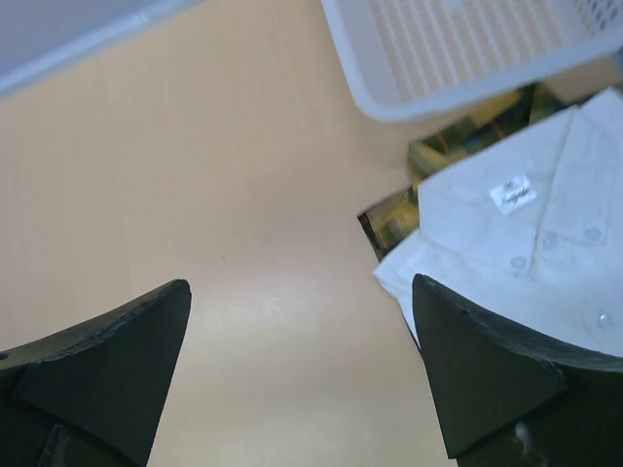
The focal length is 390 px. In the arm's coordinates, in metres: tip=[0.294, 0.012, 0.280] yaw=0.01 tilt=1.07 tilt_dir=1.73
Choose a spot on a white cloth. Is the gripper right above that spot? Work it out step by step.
White cloth: at (541, 265)
Going straight down, the gripper lands at: (377, 297)
Gap right in the picture ≈ 0.146 m
Gap up in the picture ≈ 0.025 m
Picture right, in the arm's axes = (cos(yaw), sin(yaw)) = (cos(0.01), sin(0.01)) = (1.000, 0.010)
Picture up, in the arm's axes = (-sin(yaw), cos(yaw)) = (-0.010, 1.000)
Move = gap right · picture right + gap up · picture up = 0.146 · (1.000, 0.010) + 0.025 · (-0.010, 1.000) = (0.146, 0.026) m
New position = tip + move = (0.294, 0.012) + (0.146, 0.026) = (0.440, 0.038) m
Distance to move = √(0.146² + 0.026²) = 0.148 m
Lined up (within 0.02 m)? 0.148 ≥ 0.02, so no
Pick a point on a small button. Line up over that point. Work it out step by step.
Small button: at (518, 262)
Going straight down, the gripper lands at: (377, 297)
Gap right in the picture ≈ 0.127 m
Gap up in the picture ≈ 0.028 m
Picture right, in the arm's axes = (cos(yaw), sin(yaw)) = (cos(0.01), sin(0.01)) = (1.000, 0.010)
Picture up, in the arm's axes = (-sin(yaw), cos(yaw)) = (-0.010, 1.000)
Move = gap right · picture right + gap up · picture up = 0.127 · (1.000, 0.010) + 0.028 · (-0.010, 1.000) = (0.127, 0.029) m
New position = tip + move = (0.294, 0.012) + (0.127, 0.029) = (0.421, 0.041) m
Distance to move = √(0.127² + 0.029²) = 0.130 m
Lined up before moving (within 0.02 m)? 0.130 ≥ 0.02, so no
